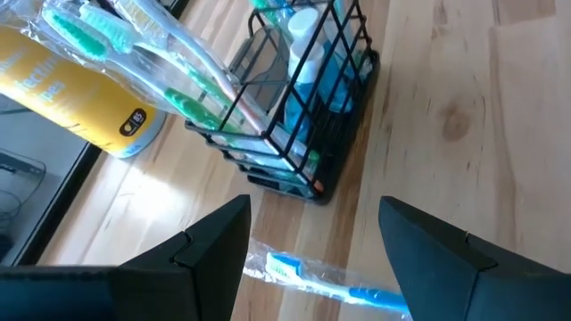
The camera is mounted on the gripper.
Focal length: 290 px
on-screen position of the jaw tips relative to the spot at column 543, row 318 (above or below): above
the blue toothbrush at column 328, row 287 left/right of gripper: right
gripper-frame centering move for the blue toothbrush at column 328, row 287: 0.018 m right, 0.091 m down
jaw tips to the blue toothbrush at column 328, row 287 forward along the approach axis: 0.059 m
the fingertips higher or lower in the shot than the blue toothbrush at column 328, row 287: higher
